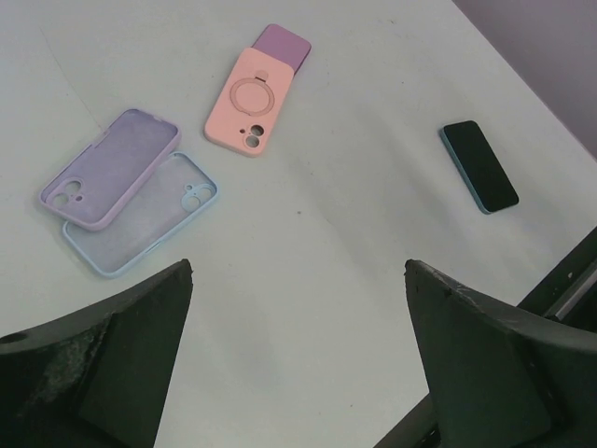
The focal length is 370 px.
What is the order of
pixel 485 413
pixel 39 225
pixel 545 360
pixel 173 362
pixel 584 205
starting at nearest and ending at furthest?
1. pixel 545 360
2. pixel 485 413
3. pixel 173 362
4. pixel 39 225
5. pixel 584 205

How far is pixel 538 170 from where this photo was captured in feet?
1.88

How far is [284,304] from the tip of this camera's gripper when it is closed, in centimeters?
24.9

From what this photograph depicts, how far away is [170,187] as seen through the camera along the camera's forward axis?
40.3cm

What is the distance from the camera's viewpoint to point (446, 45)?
63.1 centimetres

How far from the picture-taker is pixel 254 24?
531 millimetres

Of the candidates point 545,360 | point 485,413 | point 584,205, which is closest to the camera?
point 545,360

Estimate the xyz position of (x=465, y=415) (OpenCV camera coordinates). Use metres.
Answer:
(0.043, 0.050, 0.096)

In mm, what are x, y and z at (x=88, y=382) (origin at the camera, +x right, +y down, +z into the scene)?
(-46, 34, 78)

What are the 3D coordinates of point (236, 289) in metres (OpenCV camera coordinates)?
(-0.068, 0.066, 0.382)

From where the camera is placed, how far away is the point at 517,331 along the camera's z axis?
76 millimetres

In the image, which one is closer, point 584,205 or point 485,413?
point 485,413

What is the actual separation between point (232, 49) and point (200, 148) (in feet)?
0.56

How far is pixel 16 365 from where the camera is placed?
0.192 feet

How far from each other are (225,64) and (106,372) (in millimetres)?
480

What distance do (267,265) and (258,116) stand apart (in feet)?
0.62

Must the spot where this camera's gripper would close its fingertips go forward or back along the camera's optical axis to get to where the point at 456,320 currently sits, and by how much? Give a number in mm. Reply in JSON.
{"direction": "back", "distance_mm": 49}

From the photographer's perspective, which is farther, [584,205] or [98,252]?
[584,205]

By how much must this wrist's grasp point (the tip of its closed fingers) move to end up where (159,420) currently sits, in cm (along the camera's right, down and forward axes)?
(-4.4, 4.5, -3.3)

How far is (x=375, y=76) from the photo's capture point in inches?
21.91

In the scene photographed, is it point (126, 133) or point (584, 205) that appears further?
point (584, 205)

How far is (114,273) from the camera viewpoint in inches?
13.92

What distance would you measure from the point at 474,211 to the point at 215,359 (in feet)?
1.28

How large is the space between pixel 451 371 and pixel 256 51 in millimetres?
483

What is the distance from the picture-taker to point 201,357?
349mm

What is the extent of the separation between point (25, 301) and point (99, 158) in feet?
0.53

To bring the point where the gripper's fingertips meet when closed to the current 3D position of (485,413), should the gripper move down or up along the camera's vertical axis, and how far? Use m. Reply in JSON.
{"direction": "down", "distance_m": 0.026}
